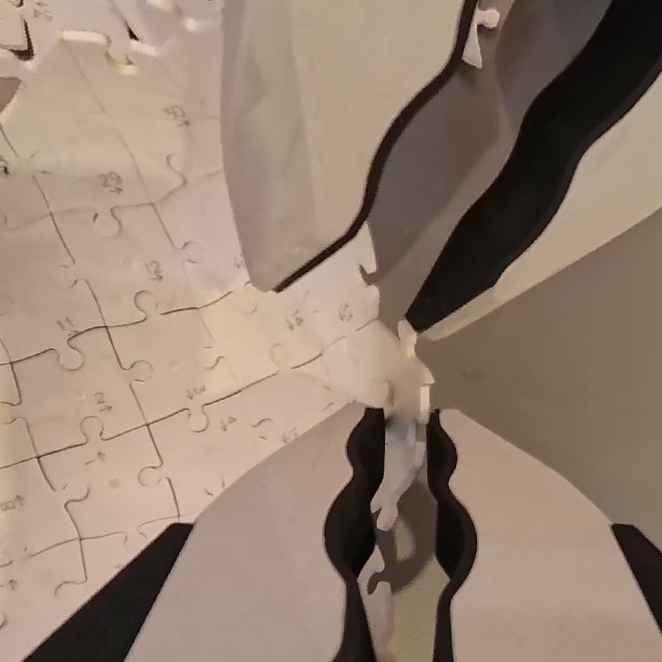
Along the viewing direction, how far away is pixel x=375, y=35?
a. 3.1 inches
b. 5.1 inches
a.
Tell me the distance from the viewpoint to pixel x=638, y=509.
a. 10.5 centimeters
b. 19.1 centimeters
b.
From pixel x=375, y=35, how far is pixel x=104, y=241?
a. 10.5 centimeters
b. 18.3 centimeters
a.
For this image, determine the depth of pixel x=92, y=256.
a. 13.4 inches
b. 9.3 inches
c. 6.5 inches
c.
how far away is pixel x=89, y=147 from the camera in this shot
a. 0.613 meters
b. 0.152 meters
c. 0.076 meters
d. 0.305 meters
b.
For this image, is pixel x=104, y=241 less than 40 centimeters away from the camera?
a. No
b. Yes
b.
